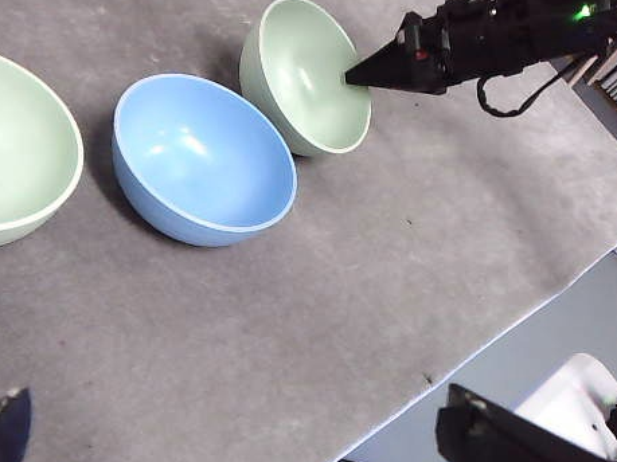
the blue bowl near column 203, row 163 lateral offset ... left: 27 millimetres
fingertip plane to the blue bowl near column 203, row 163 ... 373 millimetres
